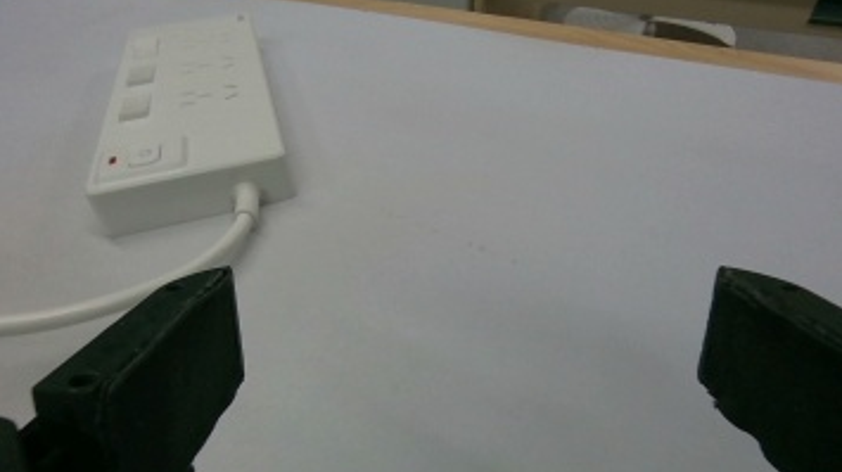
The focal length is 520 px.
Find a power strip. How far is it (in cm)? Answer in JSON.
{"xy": [188, 143], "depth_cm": 24.3}
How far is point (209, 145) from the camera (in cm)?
23.9
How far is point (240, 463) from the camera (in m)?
0.150
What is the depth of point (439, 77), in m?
0.344
